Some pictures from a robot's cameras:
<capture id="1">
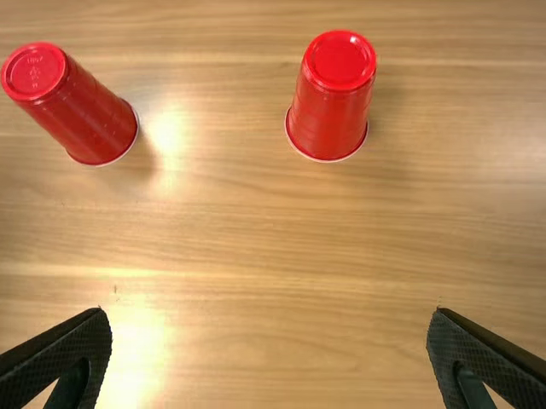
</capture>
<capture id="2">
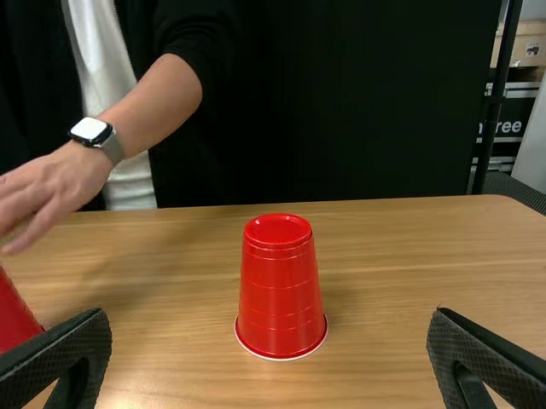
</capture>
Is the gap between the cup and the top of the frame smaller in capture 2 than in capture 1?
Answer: no
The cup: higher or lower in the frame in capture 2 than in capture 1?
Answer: lower
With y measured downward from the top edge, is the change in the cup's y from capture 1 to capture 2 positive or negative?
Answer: positive
